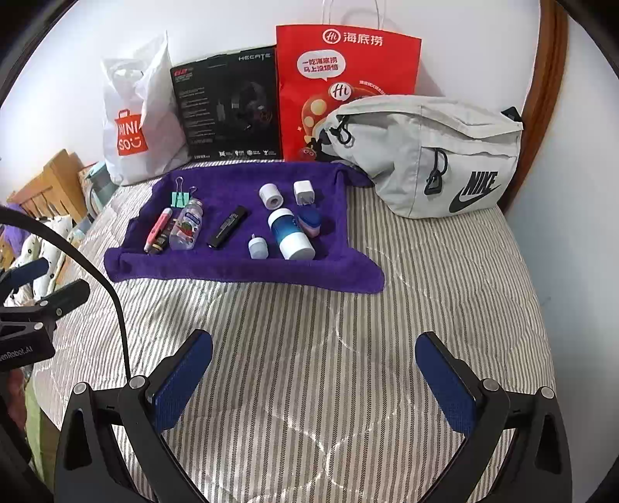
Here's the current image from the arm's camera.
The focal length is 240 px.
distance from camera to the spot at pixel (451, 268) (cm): 29.8
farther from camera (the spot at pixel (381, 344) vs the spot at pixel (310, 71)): spot at pixel (310, 71)
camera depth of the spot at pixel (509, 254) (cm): 31.6
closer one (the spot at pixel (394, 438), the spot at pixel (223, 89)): spot at pixel (394, 438)
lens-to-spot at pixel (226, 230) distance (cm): 31.4
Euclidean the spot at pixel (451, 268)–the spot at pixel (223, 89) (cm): 48.1
